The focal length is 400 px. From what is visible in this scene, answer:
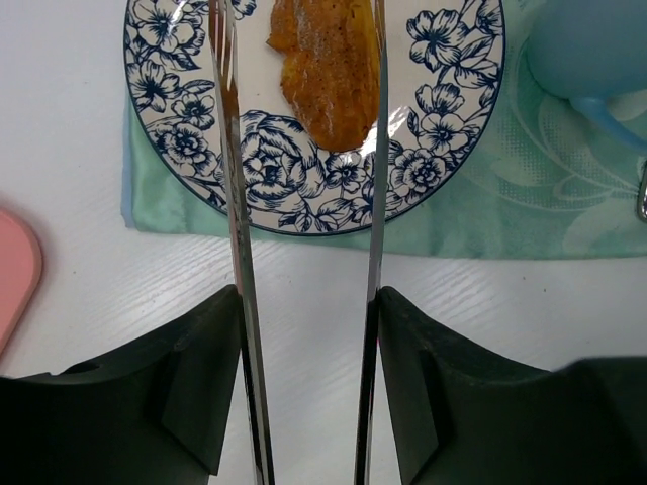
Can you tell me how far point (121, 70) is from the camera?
247 mm

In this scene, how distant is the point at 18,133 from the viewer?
0.25m

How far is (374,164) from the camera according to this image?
239 millimetres

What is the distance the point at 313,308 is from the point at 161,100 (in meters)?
0.16

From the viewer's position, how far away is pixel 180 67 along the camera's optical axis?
0.24 m

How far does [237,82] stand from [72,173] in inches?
4.78

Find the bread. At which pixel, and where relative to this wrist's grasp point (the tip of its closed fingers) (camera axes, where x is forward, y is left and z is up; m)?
[329, 66], offset (0.061, -0.007, 0.114)

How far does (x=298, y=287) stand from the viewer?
25.4 cm

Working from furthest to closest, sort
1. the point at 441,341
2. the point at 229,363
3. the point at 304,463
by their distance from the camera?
the point at 304,463, the point at 229,363, the point at 441,341

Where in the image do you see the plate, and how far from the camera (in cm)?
(182, 152), 23.3 cm

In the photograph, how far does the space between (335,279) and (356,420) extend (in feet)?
0.31

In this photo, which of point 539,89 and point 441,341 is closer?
point 441,341

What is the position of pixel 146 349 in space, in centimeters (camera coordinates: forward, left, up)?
(8.5, 3.9, -2.2)

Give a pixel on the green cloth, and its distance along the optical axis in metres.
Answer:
(526, 202), 0.247 metres

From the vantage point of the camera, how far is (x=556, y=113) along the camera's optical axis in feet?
0.80

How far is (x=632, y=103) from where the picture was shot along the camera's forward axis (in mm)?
242

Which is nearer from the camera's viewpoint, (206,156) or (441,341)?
(441,341)

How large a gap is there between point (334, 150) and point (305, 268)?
76 millimetres

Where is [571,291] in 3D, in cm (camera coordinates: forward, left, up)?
(25.3, -15.8, -2.8)

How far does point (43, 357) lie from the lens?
0.845 feet
